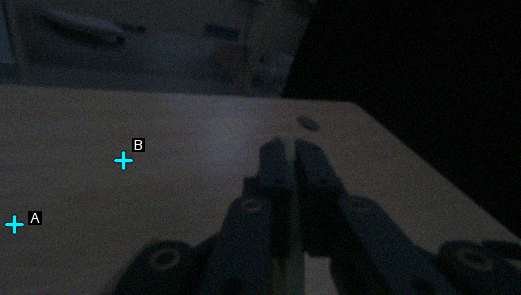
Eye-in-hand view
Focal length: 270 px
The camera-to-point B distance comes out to 11 inches.
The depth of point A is 8 inches.
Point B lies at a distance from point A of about 4 inches.
